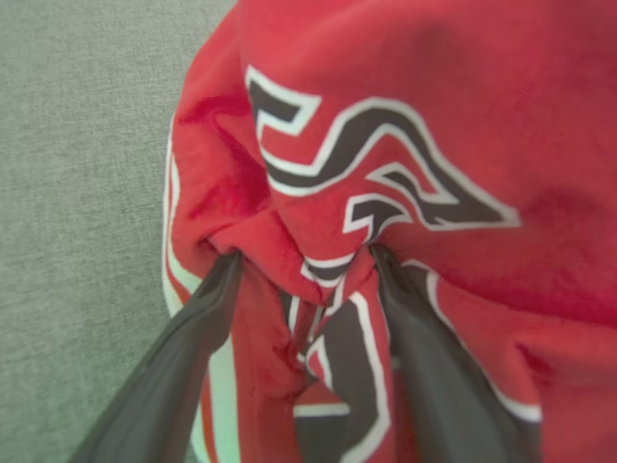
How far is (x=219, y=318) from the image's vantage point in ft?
0.268

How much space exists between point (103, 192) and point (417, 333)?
116mm

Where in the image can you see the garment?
(468, 128)

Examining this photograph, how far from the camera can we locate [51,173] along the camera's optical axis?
0.110m

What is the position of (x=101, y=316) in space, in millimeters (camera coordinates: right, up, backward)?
(-67, -27, -96)

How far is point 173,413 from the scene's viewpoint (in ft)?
0.194

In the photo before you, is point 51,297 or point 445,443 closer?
point 445,443

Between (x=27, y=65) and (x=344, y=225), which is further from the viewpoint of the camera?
(x=27, y=65)

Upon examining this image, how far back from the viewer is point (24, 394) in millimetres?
83

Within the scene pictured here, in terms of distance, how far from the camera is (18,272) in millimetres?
94

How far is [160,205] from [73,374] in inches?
2.46

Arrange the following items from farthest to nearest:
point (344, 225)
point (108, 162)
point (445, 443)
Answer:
point (108, 162) > point (344, 225) > point (445, 443)

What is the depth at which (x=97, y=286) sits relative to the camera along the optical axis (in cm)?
9.9

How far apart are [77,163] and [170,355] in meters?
0.092

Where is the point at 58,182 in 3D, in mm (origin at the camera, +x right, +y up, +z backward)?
(-92, 18, -109)

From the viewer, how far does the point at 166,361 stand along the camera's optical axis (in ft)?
0.213

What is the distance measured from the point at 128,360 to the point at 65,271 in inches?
1.44

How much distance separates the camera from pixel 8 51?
12.9cm
